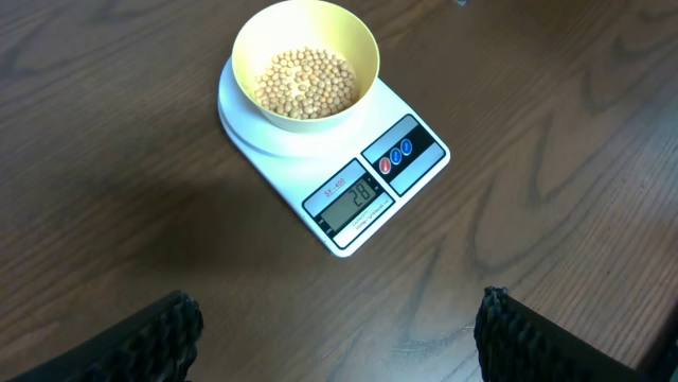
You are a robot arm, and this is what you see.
Give the depth of the scale at (421,160) relative to the camera. 33.2 centimeters
Who's closer to the camera, the bowl at (252,45) or the spot at pixel (601,187)? The bowl at (252,45)
How far into the scene is the spot at pixel (644,218), counting from the camera? 35.4 centimeters
How far is the display at (352,198) away from the scale at (421,160)? 7.9 centimeters
Camera-to-spot at pixel (34,23) range? 37.0 centimeters
Find out if the spot at pixel (378,132) is farther than 18 centimeters from the camera Yep
Please report the distance between the lens and the spot at pixel (555,356). 6.7 centimeters
